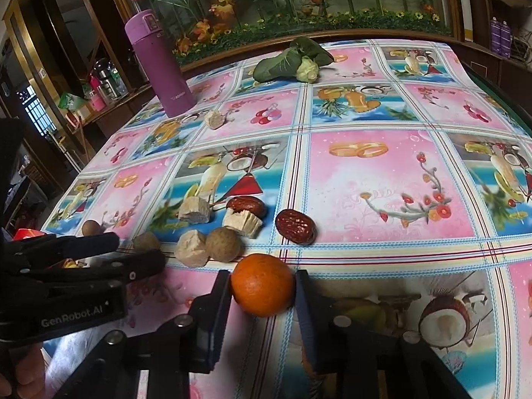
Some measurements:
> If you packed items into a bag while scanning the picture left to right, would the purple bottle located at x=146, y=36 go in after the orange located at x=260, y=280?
No
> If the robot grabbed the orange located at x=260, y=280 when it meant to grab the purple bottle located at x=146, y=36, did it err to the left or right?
Right
